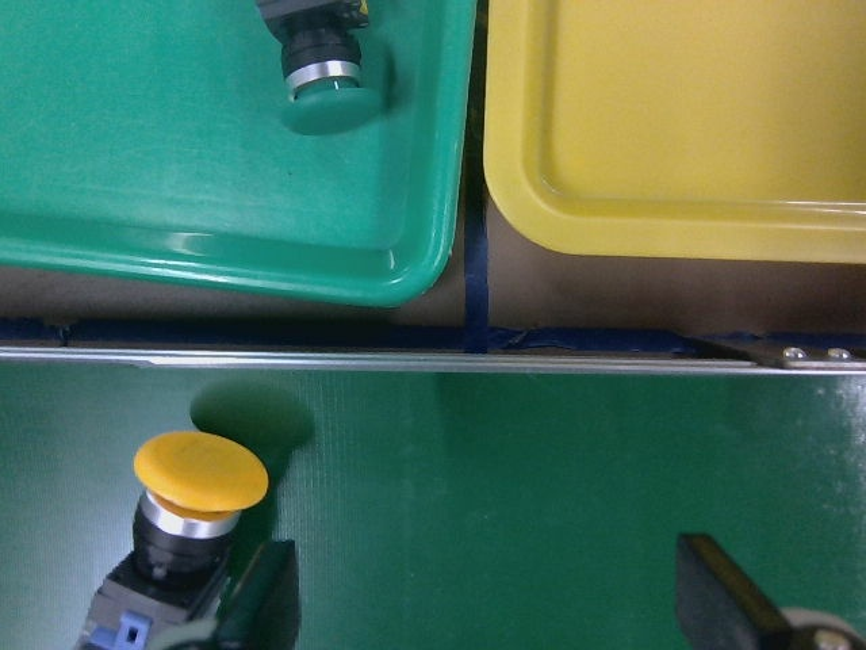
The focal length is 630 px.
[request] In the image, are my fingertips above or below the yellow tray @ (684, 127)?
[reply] below
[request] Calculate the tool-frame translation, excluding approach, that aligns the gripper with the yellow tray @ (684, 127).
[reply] 88 millimetres to the right, 126 millimetres up
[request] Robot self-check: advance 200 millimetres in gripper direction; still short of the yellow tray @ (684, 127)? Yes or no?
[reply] no
